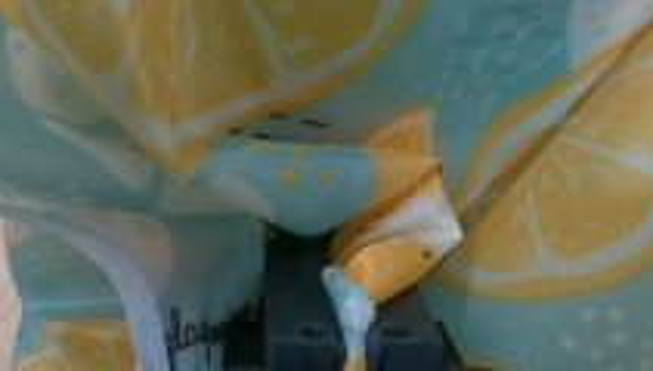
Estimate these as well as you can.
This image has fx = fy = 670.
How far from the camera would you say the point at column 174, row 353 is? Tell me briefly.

About 89 millimeters from the camera.

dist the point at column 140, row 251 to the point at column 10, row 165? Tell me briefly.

Straight line: 24 millimeters.

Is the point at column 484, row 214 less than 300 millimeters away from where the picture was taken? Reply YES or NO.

YES.

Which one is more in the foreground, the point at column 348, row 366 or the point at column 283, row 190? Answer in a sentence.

It looks like the point at column 348, row 366 is nearer.

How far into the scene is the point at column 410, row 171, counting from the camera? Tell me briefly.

110 millimeters from the camera.

